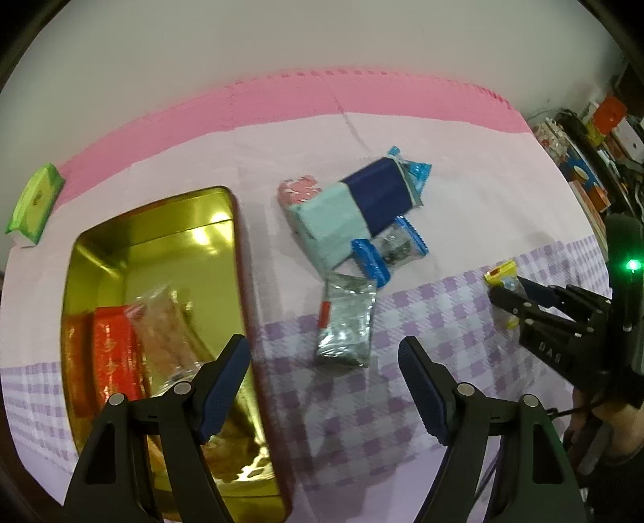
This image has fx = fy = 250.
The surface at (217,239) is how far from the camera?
20.3 cm

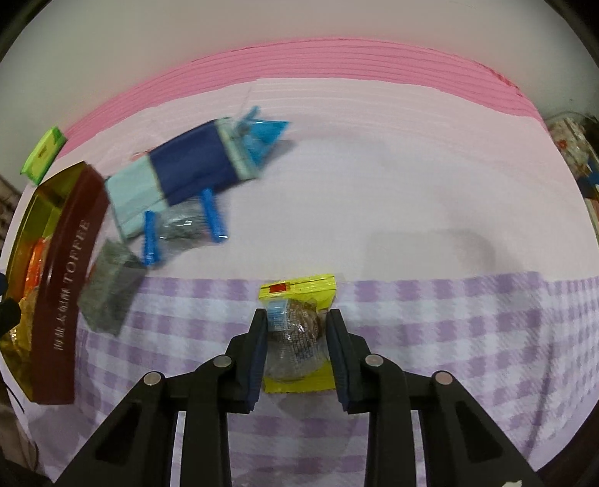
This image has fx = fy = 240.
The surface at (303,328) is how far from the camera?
9.8 cm

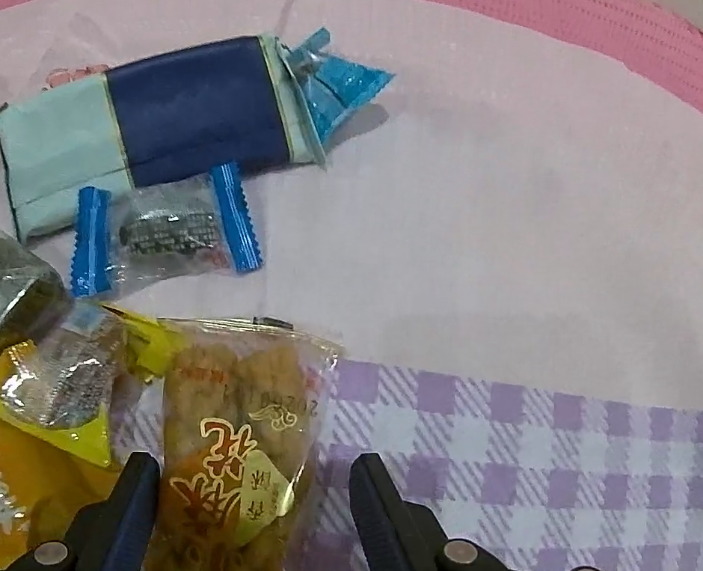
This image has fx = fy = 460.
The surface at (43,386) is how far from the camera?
9.9 cm

